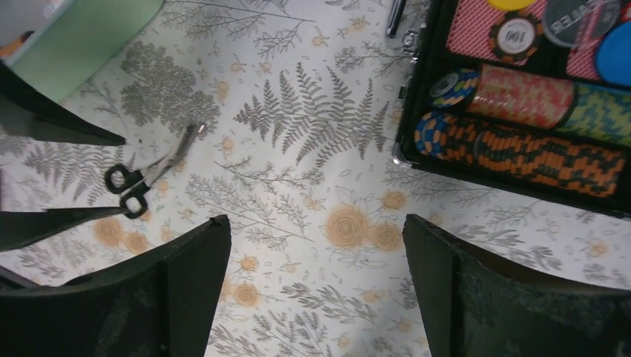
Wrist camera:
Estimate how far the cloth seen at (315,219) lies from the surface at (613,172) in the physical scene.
25.3 centimeters.
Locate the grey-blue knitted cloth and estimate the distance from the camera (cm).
I'd need a view that shows the grey-blue knitted cloth, and this one doesn't.
